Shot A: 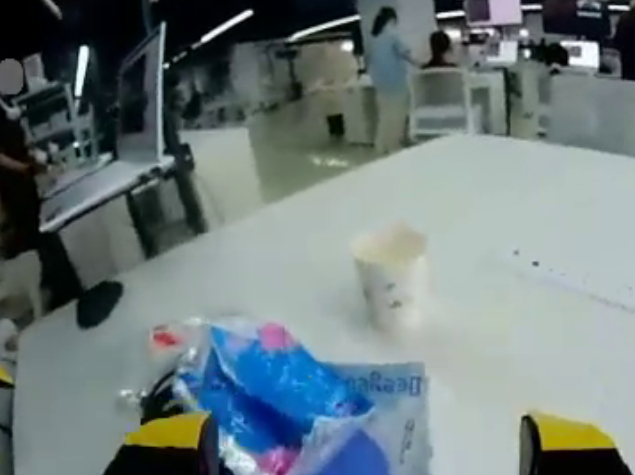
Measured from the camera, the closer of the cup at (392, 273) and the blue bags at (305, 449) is the blue bags.
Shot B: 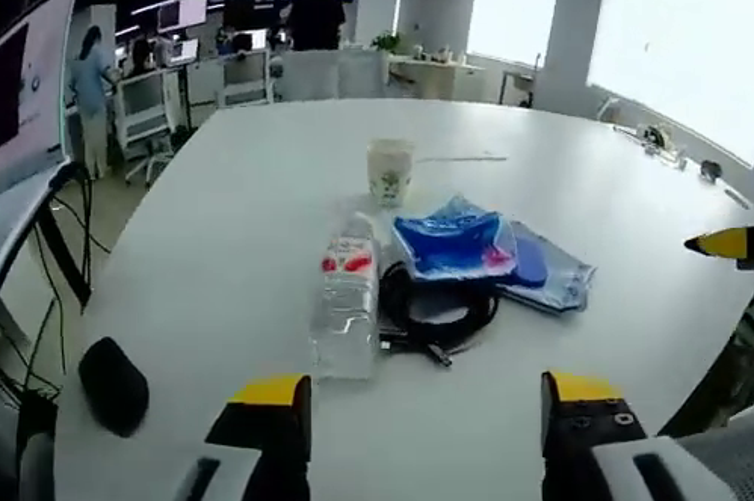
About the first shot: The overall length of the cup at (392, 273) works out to 9 centimeters.
